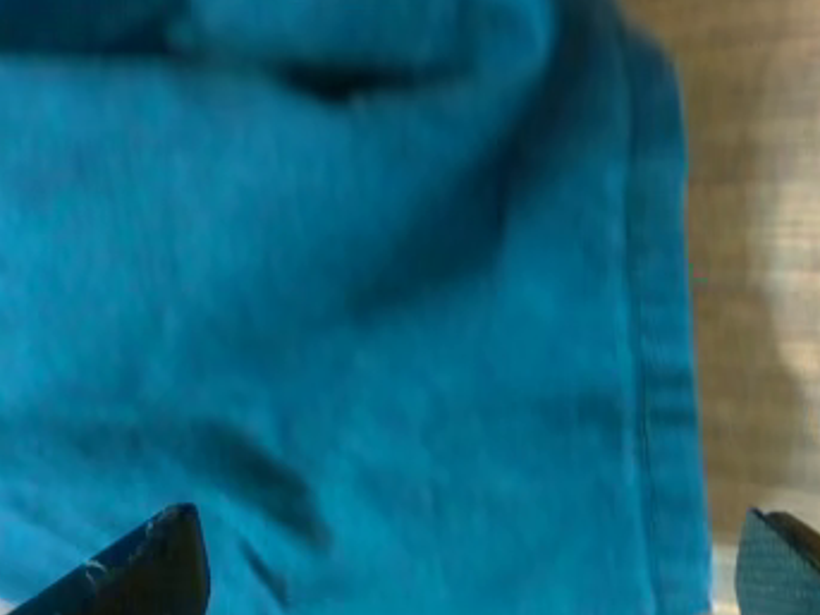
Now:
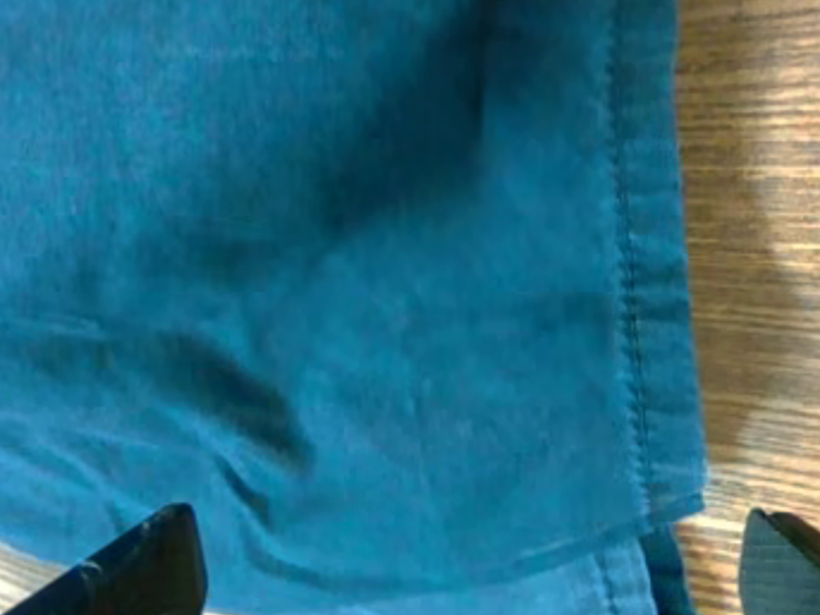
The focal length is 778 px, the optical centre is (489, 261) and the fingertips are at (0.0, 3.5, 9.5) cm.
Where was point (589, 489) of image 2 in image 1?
[598, 585]
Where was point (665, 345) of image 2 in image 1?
[674, 448]
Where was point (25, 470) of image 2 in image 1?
[47, 542]
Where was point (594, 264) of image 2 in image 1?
[607, 368]
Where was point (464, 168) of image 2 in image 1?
[487, 277]
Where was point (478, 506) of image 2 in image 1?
[489, 597]
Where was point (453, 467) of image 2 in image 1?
[466, 558]
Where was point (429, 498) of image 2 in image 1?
[442, 587]
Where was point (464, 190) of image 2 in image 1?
[487, 297]
